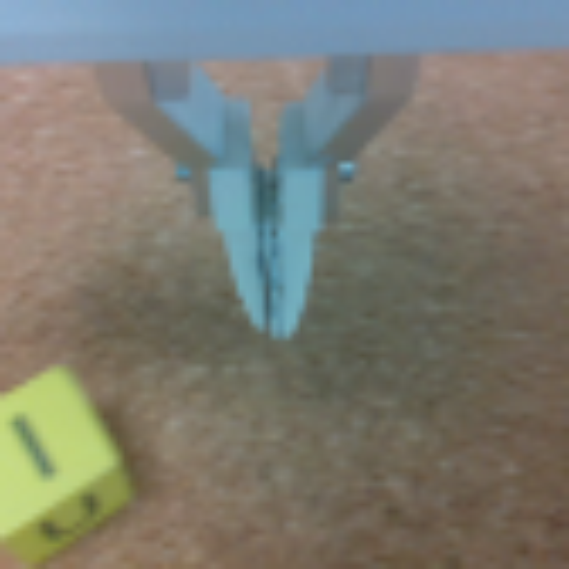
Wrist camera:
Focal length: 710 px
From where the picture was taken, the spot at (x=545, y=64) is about 0.328 m away.
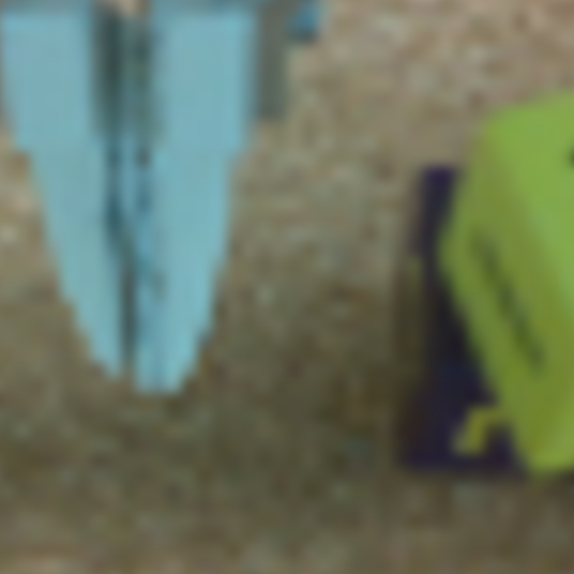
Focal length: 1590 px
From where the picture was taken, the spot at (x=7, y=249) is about 0.273 m away.
